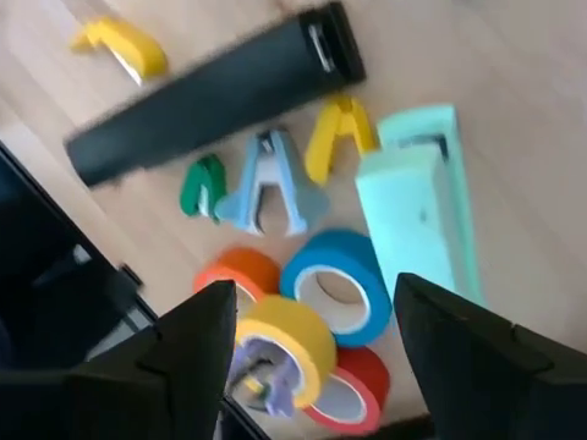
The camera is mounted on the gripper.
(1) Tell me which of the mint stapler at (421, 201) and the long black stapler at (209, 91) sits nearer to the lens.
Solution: the mint stapler
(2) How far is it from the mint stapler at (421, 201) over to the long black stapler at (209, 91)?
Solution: approximately 0.094 m
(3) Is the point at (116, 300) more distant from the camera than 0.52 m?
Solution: nope
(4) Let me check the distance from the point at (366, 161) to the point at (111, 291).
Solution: approximately 0.283 m
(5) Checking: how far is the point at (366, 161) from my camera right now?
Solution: approximately 0.147 m
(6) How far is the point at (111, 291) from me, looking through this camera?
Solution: approximately 0.342 m
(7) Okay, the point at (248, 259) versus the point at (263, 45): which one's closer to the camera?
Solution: the point at (263, 45)
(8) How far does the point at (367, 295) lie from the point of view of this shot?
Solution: approximately 0.201 m
